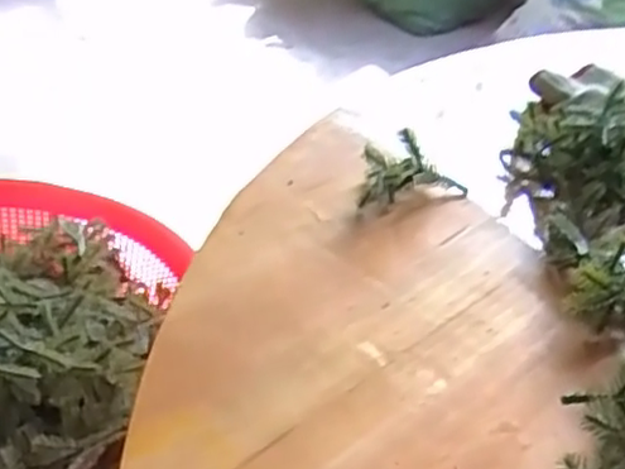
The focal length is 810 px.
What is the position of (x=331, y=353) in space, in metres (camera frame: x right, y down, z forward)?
(0.009, 0.058, 0.395)

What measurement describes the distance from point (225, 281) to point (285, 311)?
0.129ft

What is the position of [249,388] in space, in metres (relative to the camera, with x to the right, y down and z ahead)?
(-0.029, 0.070, 0.372)

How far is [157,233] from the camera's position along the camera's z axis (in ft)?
2.365

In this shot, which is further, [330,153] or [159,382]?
[330,153]

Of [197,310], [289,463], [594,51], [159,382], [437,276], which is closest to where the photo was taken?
[289,463]

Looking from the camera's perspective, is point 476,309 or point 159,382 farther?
point 476,309

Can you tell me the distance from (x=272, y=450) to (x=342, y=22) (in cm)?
256.8

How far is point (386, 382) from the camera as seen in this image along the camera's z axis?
38.1cm

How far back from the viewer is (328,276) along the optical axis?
444 millimetres

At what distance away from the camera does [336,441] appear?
0.351m

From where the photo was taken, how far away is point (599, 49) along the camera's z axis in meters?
0.775

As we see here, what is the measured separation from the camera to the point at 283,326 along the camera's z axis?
0.406m

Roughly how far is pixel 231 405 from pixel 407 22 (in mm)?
2618

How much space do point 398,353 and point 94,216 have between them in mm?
405

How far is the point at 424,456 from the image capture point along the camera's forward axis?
34.7 cm

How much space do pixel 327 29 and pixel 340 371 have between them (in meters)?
2.355

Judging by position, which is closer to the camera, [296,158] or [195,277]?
[195,277]

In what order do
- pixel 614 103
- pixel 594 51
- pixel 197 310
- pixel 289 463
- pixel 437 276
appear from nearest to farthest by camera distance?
pixel 289 463, pixel 197 310, pixel 437 276, pixel 614 103, pixel 594 51

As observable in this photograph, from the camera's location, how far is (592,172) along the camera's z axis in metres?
0.503

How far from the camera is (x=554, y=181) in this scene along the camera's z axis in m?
0.537

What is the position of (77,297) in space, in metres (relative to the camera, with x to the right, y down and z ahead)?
(-0.170, 0.046, 0.596)

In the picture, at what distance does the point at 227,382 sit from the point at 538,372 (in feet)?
0.497
